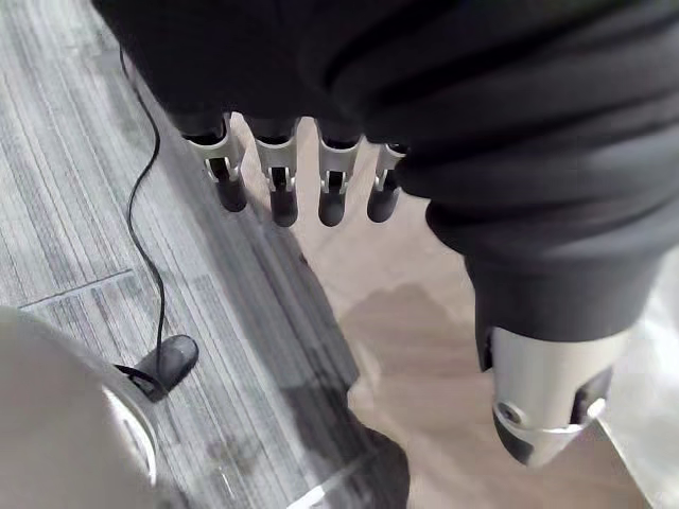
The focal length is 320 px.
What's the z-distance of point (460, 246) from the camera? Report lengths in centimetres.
6.7 cm

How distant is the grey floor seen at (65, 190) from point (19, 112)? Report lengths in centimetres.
18.6 cm

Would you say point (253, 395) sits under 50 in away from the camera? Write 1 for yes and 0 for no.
1

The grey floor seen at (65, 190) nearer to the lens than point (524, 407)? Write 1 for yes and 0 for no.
0

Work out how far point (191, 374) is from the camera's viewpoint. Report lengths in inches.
22.9 in

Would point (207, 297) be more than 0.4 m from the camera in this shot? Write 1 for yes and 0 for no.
1

